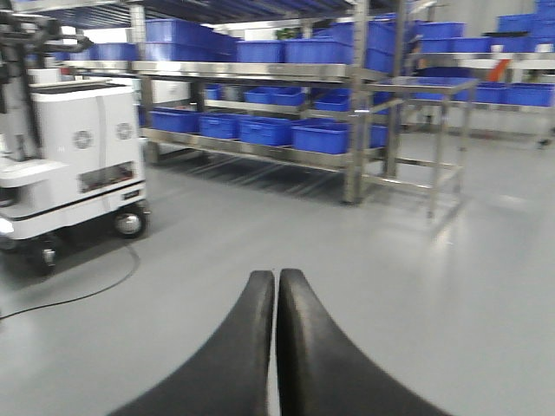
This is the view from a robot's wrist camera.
lens-to-point at column 148, row 220 distance ... 212cm
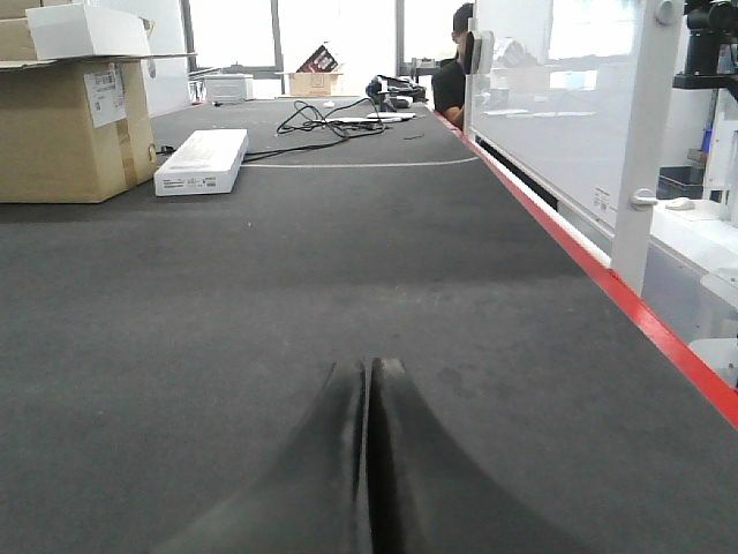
lens-to-point at column 73, row 34 distance ... 88cm
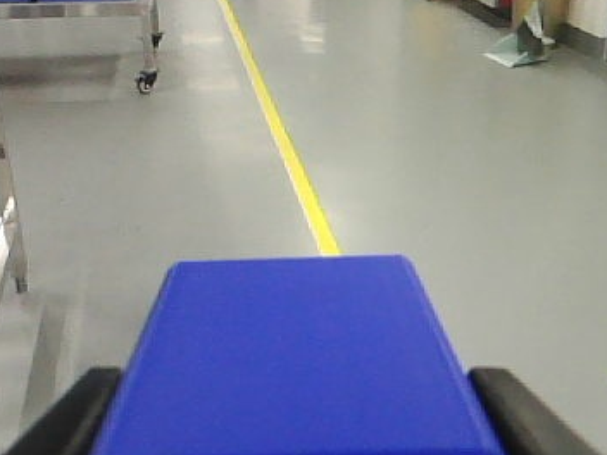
lens-to-point at column 513, row 424 distance ... 10cm
